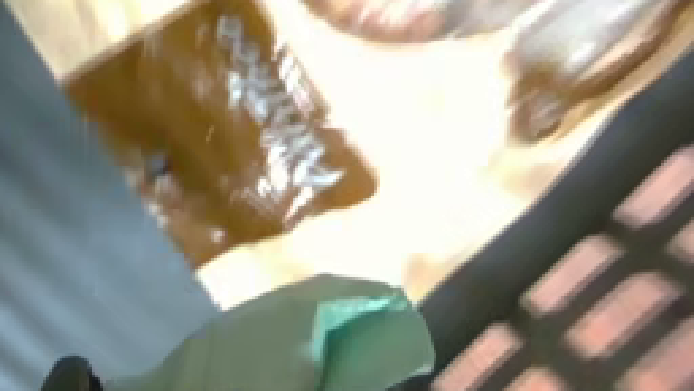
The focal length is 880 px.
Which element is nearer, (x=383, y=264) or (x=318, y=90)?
(x=318, y=90)

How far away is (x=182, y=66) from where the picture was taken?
0.758ft

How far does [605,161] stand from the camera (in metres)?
0.272

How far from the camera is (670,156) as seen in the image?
264mm

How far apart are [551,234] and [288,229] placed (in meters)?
0.077

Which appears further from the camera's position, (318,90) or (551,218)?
(551,218)

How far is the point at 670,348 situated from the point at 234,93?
4.72 inches

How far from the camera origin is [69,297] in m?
0.257

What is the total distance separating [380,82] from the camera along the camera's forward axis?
0.236 meters

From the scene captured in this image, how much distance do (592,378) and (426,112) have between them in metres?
0.076

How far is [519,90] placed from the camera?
250 millimetres

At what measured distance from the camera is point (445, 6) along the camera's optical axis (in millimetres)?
234

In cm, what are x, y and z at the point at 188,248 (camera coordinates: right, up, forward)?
(-4.6, -1.5, 25.6)

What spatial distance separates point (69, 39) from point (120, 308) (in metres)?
0.082

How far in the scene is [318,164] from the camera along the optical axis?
0.242m

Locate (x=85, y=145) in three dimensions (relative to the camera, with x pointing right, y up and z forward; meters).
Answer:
(-0.075, 0.014, 0.246)

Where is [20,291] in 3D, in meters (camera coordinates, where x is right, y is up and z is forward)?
(-0.096, -0.029, 0.253)

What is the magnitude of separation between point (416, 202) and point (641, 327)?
6.2 centimetres

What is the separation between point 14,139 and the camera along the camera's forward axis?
24.1 cm

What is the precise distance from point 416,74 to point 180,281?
3.63 inches
